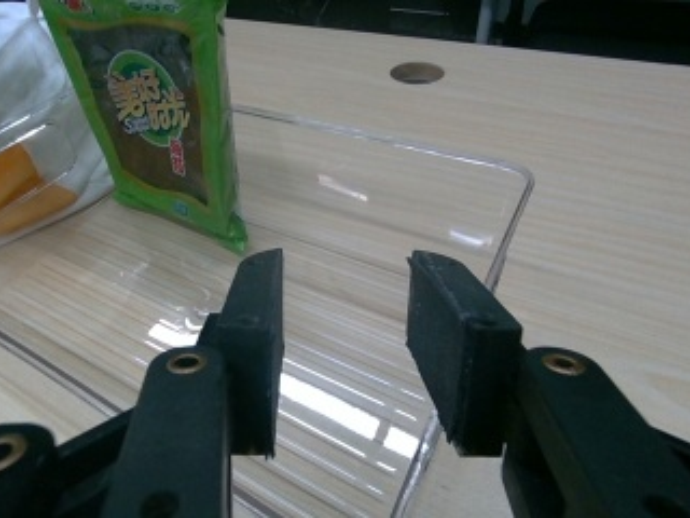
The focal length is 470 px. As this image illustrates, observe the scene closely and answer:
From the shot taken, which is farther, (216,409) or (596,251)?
(596,251)

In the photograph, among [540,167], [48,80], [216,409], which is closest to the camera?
[216,409]

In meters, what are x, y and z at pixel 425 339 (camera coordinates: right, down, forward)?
(0.016, 0.016, 0.093)

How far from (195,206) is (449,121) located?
8.44 inches

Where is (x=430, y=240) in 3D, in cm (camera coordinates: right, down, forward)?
(4.9, -1.1, 27.7)

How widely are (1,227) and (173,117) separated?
144 millimetres

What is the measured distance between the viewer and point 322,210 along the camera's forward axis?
0.984 ft

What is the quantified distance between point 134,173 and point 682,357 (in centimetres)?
30.0

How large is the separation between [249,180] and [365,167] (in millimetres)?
82

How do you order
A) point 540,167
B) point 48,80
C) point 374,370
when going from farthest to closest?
point 540,167 → point 48,80 → point 374,370

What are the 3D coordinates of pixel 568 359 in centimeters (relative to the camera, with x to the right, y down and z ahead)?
(3.4, 1.5, 7.4)

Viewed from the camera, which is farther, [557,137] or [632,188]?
[557,137]

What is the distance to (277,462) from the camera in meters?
0.19

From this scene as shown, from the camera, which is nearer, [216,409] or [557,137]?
[216,409]

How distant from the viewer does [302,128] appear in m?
0.37

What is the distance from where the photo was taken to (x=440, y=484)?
0.18m

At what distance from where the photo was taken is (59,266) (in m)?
0.27

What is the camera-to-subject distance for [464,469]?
0.598 ft

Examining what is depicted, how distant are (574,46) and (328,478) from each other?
1145 mm

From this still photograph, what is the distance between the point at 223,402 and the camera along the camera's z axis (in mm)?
62

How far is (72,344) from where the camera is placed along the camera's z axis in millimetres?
228

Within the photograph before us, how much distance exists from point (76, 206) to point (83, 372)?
13.5 centimetres

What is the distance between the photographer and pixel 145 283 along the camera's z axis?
0.842 ft
